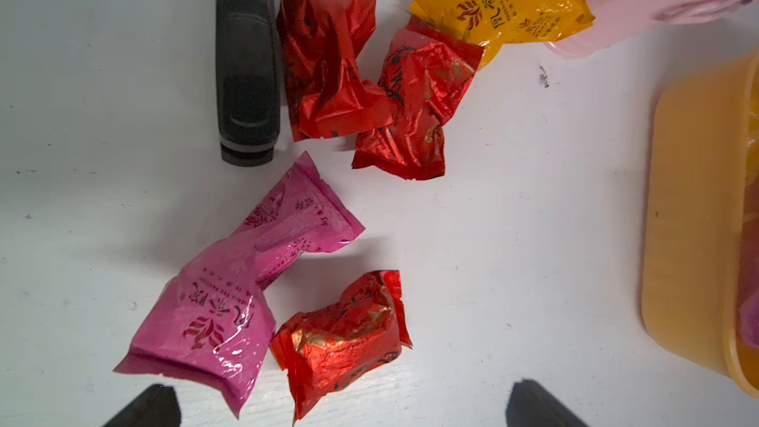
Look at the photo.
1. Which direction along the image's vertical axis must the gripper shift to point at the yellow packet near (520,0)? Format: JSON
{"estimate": "up"}
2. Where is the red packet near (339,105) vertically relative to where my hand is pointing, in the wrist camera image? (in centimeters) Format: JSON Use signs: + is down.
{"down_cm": -4.7}
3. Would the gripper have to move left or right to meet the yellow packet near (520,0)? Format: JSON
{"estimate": "right"}
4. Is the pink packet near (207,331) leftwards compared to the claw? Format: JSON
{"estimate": true}
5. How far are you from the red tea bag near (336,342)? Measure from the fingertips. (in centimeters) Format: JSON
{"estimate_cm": 7.6}
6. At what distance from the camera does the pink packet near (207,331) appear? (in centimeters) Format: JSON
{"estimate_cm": 14.1}
